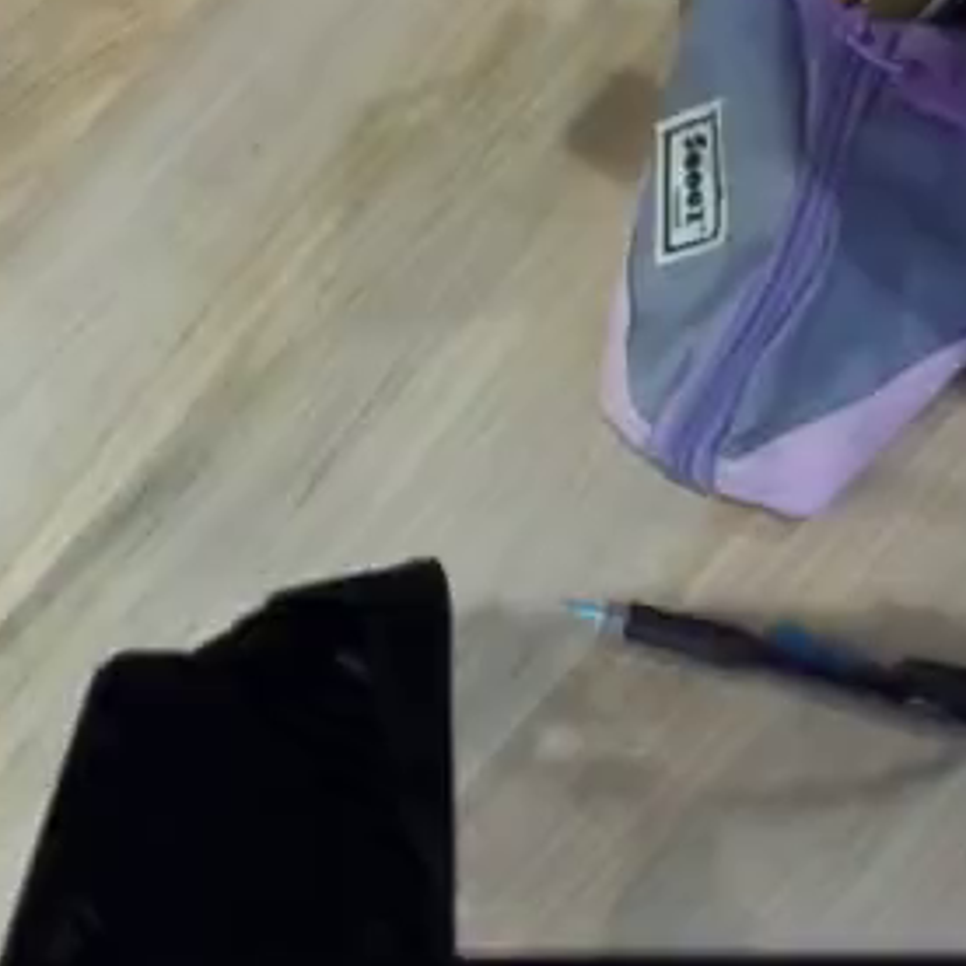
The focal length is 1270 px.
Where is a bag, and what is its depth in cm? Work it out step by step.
Position in the image: (880, 183)
Opposite edges: (651, 461), (919, 26)
Span in pixels = √((919 − 651)² + (461 − 26)²) = 511 px
True span ≈ 11.6 cm
Distance from the camera = focal length × true span / span in pixels = 1270 × 11.6 / 511 = 28.8 cm
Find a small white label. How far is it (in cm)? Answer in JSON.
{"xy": [691, 176], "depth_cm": 32.2}
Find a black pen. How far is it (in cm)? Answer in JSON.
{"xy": [957, 698], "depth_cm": 33.3}
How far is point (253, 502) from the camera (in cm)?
38.1
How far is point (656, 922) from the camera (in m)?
0.343
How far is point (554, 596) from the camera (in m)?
0.361
